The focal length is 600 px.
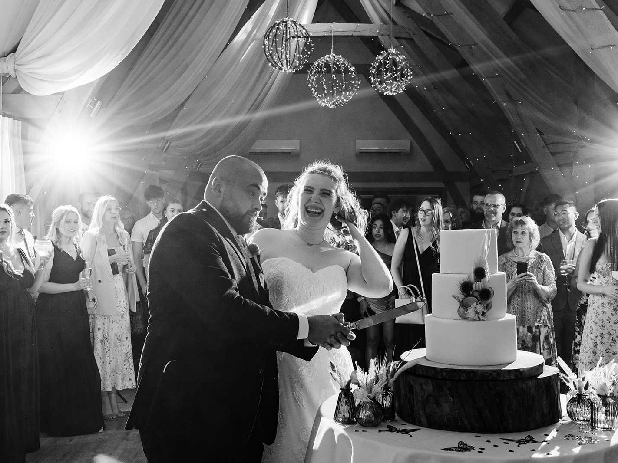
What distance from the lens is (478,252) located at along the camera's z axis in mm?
1752

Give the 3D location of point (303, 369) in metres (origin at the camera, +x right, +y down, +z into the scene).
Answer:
(-0.02, 0.50, 2.16)

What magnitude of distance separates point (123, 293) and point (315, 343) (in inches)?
121

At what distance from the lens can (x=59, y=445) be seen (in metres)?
3.72

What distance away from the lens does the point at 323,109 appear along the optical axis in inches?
500

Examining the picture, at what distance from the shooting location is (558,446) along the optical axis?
4.83 ft

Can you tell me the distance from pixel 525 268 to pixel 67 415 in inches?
122

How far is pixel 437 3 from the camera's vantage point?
584 cm

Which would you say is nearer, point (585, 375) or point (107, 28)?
point (585, 375)

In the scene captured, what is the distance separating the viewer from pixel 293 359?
2154mm

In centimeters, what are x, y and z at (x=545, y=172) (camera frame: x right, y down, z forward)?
(271, -68, 682)

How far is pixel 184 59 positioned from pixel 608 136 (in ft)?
12.0

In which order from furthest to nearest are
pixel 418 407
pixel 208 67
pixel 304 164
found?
pixel 304 164 → pixel 208 67 → pixel 418 407

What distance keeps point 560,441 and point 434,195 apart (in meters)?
11.7

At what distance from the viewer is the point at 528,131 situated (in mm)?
6732

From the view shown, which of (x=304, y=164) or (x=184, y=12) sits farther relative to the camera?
(x=304, y=164)

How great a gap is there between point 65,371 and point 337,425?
2.86m

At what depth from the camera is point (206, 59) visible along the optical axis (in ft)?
15.6

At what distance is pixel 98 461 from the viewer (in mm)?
3374

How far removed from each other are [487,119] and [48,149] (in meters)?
5.96

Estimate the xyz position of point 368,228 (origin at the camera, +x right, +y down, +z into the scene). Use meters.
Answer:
(0.56, -0.03, 5.61)

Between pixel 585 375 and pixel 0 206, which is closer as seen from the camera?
pixel 585 375

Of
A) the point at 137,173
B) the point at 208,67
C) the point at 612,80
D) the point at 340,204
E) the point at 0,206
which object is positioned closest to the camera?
the point at 340,204
